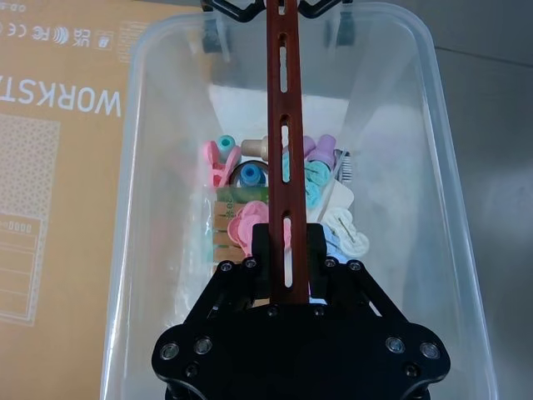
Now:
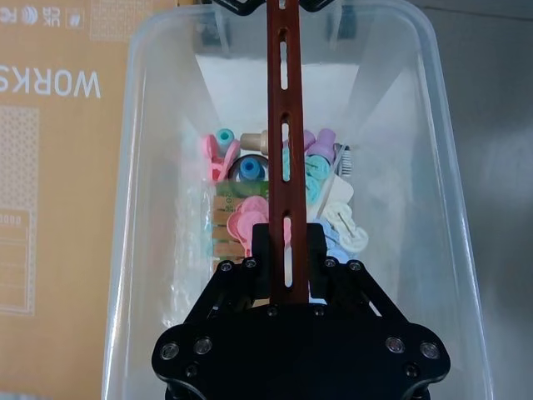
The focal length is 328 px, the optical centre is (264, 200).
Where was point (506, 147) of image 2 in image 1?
[508, 186]
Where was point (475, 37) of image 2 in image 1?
[481, 78]
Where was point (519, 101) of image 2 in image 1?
[521, 142]
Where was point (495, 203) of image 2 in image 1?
[496, 240]
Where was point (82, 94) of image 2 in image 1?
[103, 111]
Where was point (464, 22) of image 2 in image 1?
[471, 63]
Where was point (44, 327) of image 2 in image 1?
[43, 338]
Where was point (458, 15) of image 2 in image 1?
[465, 57]
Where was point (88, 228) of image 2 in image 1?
[97, 241]
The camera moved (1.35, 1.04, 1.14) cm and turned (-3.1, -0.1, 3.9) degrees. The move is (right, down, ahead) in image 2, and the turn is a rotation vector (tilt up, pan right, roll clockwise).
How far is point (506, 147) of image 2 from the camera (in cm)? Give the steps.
In image 1: (508, 186)
Lens distortion: small
Corrected for the turn = (508, 186) rotated by (3.1, 0.1, -3.9) degrees = (508, 151)
Disparity in y = 151 - 147 = 4 px, too small to triangulate
Depth: about 94.0 cm
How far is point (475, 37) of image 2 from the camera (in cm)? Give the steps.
In image 1: (481, 78)
Lens distortion: small
Corrected for the turn = (481, 78) rotated by (3.1, 0.1, -3.9) degrees = (477, 42)
Disparity in y = 42 - 37 = 5 px, too small to triangulate
Depth: about 89.0 cm
